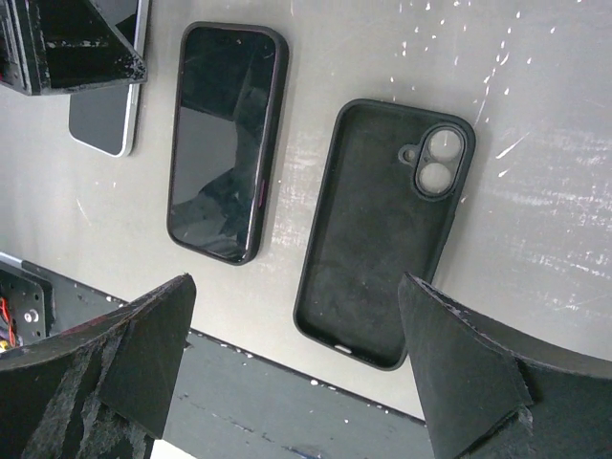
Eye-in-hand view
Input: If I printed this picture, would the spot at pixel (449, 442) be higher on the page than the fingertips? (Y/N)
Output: N.
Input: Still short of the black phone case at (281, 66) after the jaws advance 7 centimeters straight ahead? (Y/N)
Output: Y
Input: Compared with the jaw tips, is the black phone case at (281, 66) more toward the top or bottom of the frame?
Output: The black phone case at (281, 66) is closer to the top edge than the jaw tips.
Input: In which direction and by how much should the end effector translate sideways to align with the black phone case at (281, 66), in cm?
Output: Should be 1.0 centimeters to the left.
